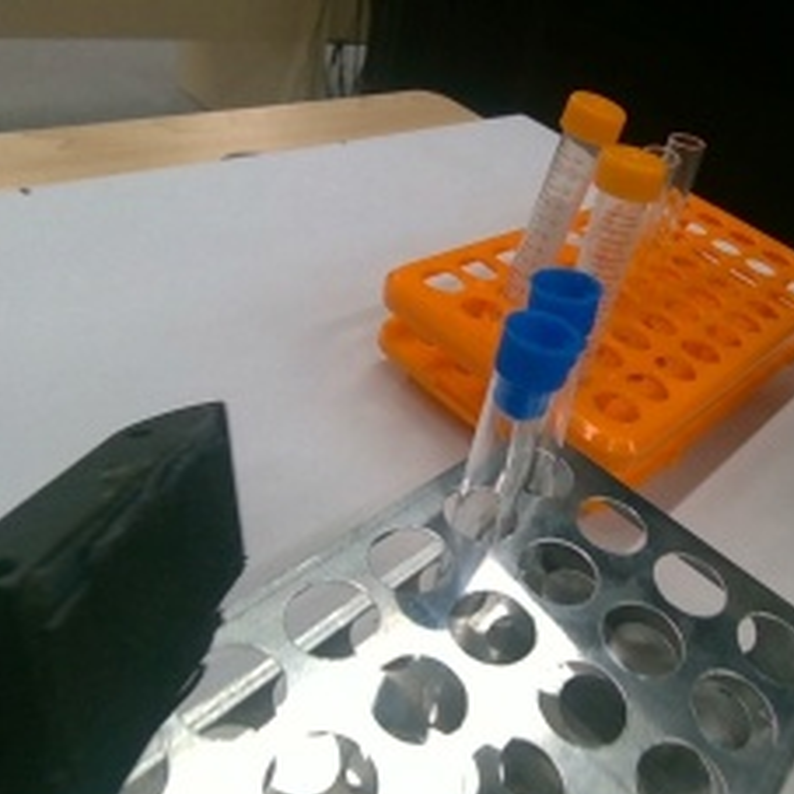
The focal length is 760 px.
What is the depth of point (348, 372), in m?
0.322
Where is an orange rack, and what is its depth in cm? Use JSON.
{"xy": [722, 302], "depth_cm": 35.8}
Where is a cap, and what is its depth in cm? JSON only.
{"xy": [536, 341], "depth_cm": 15.7}
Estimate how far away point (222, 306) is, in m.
0.334
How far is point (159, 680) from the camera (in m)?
0.073
